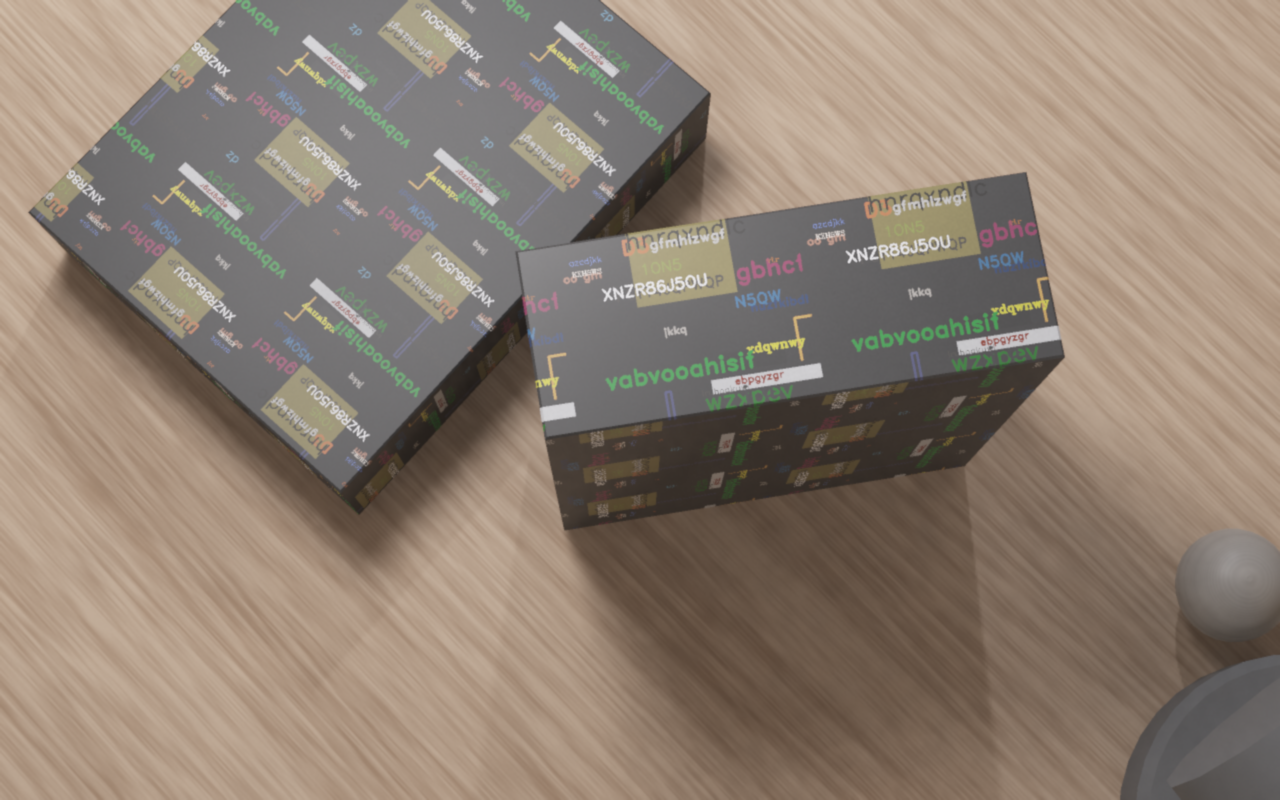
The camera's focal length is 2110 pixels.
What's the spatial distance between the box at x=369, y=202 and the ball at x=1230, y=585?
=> 34.9 centimeters.
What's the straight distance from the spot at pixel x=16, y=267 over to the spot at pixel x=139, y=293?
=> 8.7 centimeters.
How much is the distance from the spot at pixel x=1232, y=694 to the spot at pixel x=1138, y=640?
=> 4.9 centimeters.
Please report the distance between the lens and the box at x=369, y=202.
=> 79.2 centimeters.
